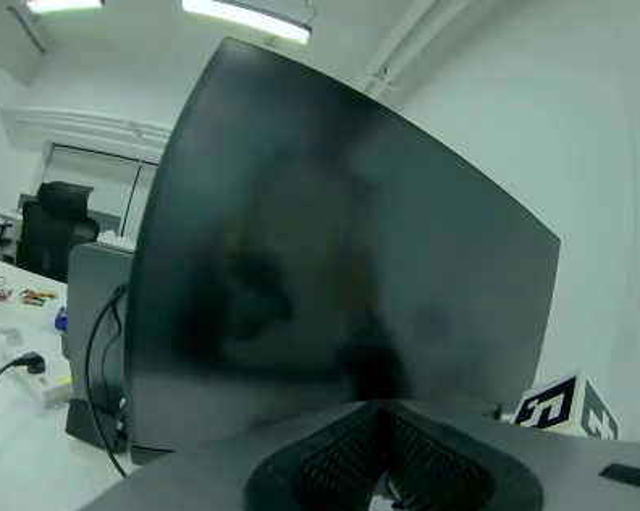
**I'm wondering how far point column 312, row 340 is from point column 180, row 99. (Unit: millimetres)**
3887 millimetres

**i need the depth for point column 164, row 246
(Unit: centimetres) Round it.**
17 centimetres

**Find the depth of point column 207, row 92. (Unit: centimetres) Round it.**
18 centimetres

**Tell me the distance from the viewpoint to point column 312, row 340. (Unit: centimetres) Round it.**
20 centimetres

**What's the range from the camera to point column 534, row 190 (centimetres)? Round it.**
67 centimetres

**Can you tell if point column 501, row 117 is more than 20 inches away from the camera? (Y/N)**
Y

